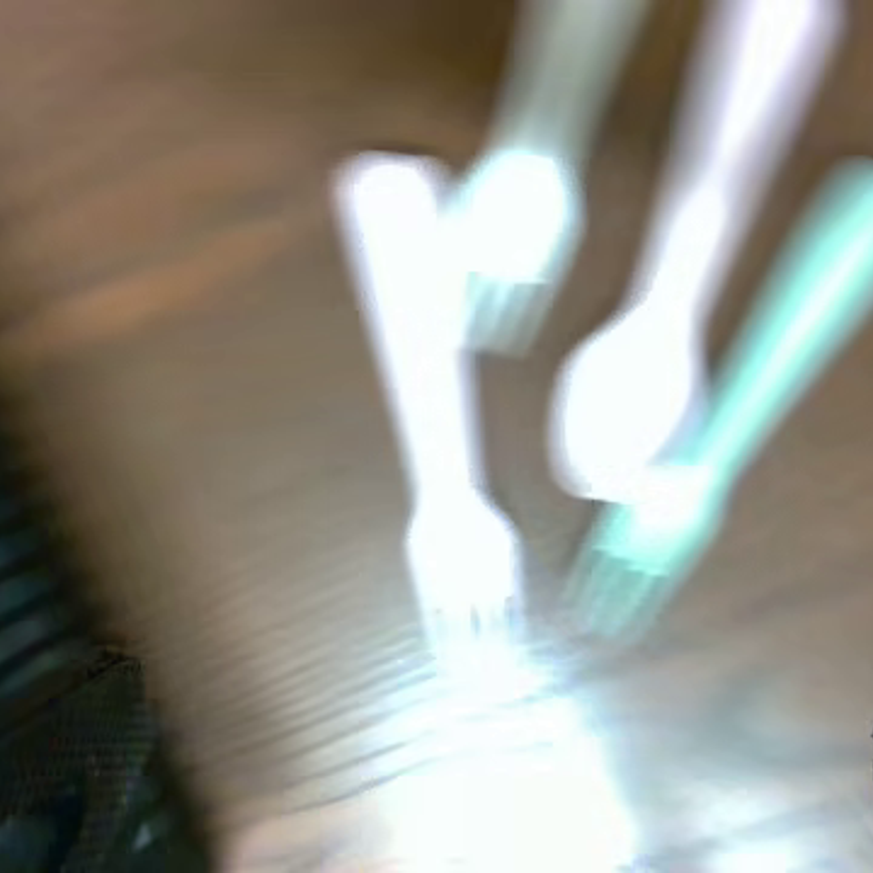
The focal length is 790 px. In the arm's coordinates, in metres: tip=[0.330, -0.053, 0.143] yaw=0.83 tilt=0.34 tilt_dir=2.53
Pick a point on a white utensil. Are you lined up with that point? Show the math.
White utensil: at (461, 544)
Going straight down, the gripper lands at: (530, 500)
Gap right in the picture ≈ -0.021 m
Gap up in the picture ≈ -0.014 m
Picture right, in the arm's axes = (cos(yaw), sin(yaw)) = (cos(0.83), sin(0.83)) = (0.675, 0.738)
Picture up, in the arm's axes = (-sin(yaw), cos(yaw)) = (-0.738, 0.675)
Move = gap right * picture right + gap up * picture up = -0.021 * (0.675, 0.738) + (-0.014) * (-0.738, 0.675) = (-0.004, -0.025) m
Goal = tip + move = (0.330, -0.053) + (-0.004, -0.025) = (0.326, -0.078) m
Distance to move = sqrt((-0.004)^2 + (-0.025)^2) = 0.025 m
Lined up (within 0.02 m)? 0.025 >= 0.02, so no
